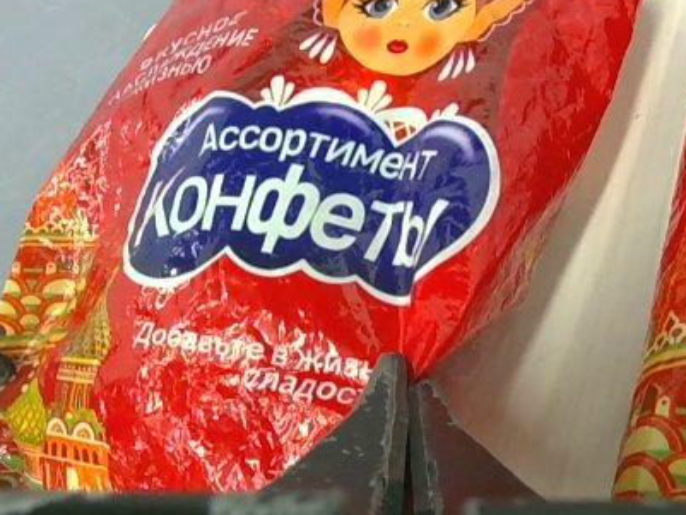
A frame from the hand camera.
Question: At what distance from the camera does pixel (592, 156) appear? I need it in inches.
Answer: approximately 8.3 inches

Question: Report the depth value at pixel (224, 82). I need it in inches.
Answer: approximately 8.3 inches

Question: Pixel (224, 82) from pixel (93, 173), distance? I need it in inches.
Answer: approximately 2.4 inches

